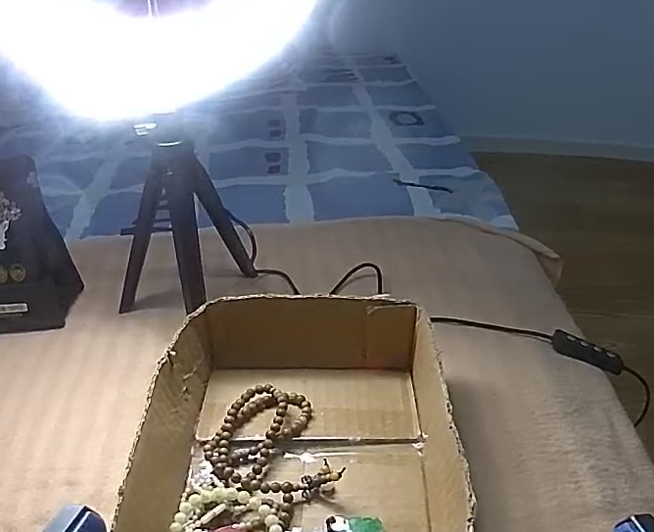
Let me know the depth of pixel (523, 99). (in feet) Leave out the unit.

5.7

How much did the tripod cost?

Can't tell the price from a photo.

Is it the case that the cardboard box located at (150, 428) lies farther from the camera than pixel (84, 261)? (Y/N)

N

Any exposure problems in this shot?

Yes, the lamp at the top left is blown out.

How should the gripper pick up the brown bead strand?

Pinch a few beads together and lift slowly so it doesn't snag on the other strands.

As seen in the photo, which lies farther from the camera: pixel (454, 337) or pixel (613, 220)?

pixel (613, 220)

